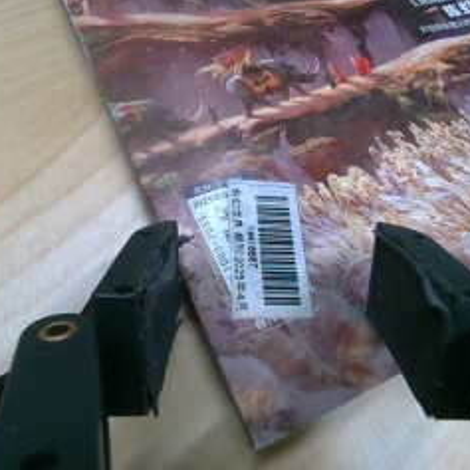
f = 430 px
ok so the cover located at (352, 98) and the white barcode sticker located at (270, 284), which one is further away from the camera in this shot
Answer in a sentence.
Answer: In terms of distance to the camera, between the cover located at (352, 98) and the white barcode sticker located at (270, 284) the larger belongs to the cover.
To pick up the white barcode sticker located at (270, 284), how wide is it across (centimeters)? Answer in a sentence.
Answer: The breadth of the white barcode sticker located at (270, 284) is about 1.6 cm.
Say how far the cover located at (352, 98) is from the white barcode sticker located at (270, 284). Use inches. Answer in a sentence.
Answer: The vector from the cover located at (352, 98) to the white barcode sticker located at (270, 284) has a length of 3.0 in.
